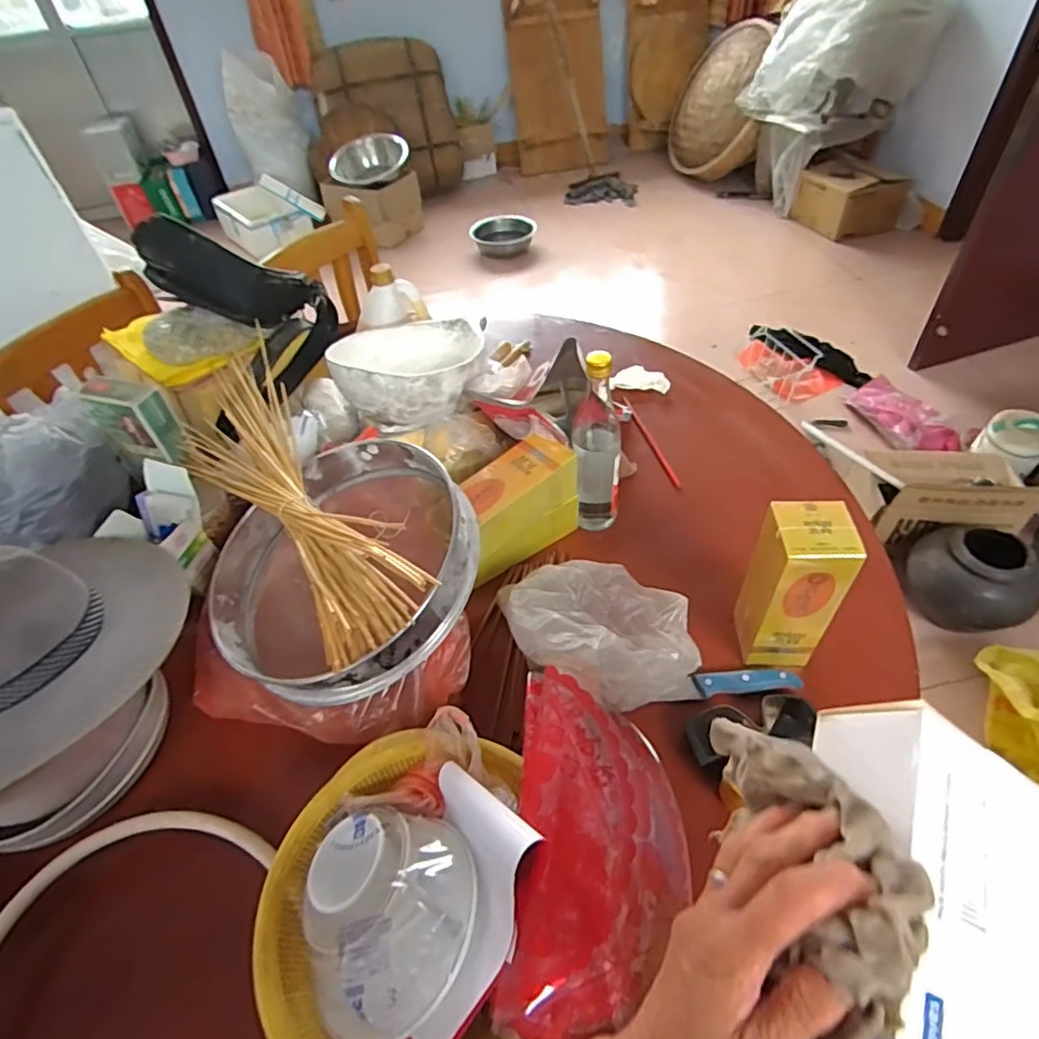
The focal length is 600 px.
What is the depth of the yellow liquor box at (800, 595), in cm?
65.2
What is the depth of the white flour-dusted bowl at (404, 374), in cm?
88.7
